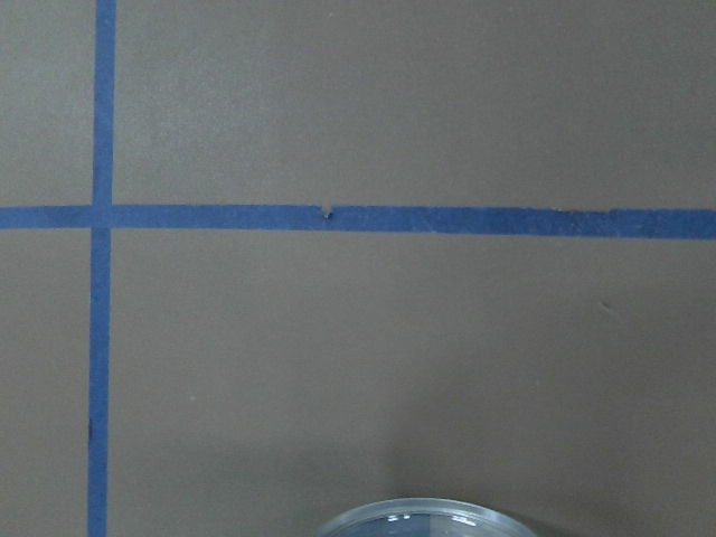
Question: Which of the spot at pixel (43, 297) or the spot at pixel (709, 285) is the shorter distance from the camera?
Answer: spot at pixel (709, 285)

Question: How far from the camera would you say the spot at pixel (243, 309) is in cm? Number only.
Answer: 21.3

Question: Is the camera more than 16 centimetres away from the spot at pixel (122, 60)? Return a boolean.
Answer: True

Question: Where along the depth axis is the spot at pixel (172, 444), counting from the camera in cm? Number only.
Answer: 22.2

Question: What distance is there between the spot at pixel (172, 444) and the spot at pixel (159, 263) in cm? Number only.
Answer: 7.8

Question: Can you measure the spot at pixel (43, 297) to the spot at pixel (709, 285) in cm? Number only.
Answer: 26.9

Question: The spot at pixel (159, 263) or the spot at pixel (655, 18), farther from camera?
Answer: spot at pixel (159, 263)

